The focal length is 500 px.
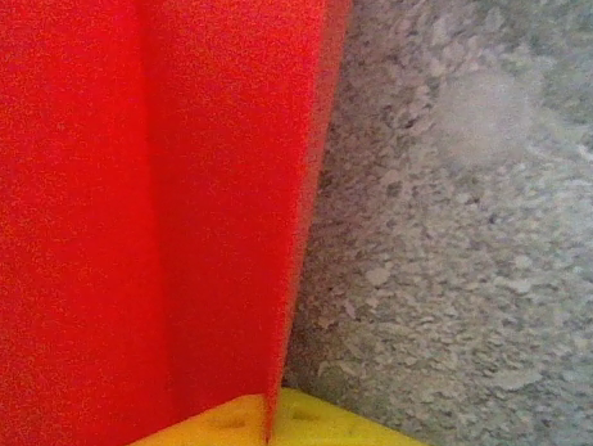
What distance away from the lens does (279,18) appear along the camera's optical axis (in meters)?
0.07

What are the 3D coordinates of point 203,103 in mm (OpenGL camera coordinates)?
(-16, 20, -85)

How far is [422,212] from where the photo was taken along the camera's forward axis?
7.2cm

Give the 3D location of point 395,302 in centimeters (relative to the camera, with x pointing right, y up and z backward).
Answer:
(1.5, -1.2, -7.7)

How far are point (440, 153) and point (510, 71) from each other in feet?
0.04

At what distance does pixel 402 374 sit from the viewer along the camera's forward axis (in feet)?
0.26

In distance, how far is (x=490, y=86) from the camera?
0.209 feet

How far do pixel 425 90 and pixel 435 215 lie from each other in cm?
1.7

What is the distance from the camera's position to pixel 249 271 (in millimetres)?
86

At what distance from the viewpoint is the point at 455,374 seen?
73 mm

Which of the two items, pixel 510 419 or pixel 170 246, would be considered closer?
pixel 510 419

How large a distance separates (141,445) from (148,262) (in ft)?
0.11

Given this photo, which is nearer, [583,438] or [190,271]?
[583,438]

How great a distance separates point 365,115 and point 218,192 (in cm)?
2.9

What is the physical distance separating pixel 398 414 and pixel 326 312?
1.9cm

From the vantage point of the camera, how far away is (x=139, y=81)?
0.09m

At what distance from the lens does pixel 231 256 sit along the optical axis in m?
0.09

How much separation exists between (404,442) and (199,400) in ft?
0.14

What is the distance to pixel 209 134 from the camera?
0.09m

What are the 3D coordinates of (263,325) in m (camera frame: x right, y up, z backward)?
(-0.006, -0.018, -0.087)
